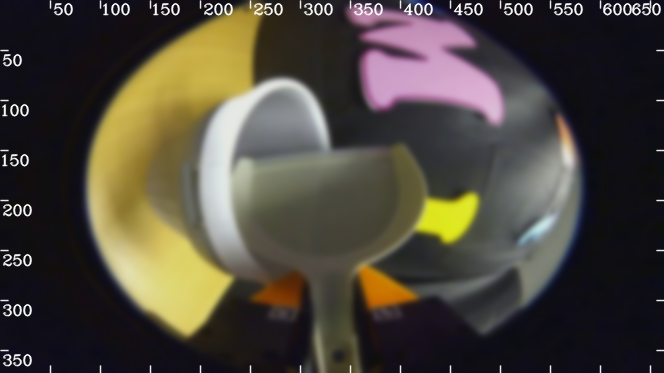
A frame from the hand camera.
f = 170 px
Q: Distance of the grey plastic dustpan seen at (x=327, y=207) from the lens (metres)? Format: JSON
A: {"estimate_m": 0.174}
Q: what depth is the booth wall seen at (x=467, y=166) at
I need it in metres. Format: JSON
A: {"estimate_m": 0.260}
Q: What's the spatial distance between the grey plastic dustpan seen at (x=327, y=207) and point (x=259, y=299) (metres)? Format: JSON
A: {"estimate_m": 0.122}
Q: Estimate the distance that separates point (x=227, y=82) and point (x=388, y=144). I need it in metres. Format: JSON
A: {"estimate_m": 0.409}
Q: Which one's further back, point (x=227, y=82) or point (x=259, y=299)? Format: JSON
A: {"estimate": "point (x=227, y=82)"}
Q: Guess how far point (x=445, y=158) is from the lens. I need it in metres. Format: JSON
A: {"estimate_m": 0.277}
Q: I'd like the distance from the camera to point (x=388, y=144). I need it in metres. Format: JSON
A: {"estimate_m": 0.317}
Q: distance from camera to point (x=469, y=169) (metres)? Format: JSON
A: {"estimate_m": 0.261}
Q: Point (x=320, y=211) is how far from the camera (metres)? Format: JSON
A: {"estimate_m": 0.173}
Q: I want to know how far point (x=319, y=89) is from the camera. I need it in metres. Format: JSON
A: {"estimate_m": 0.302}
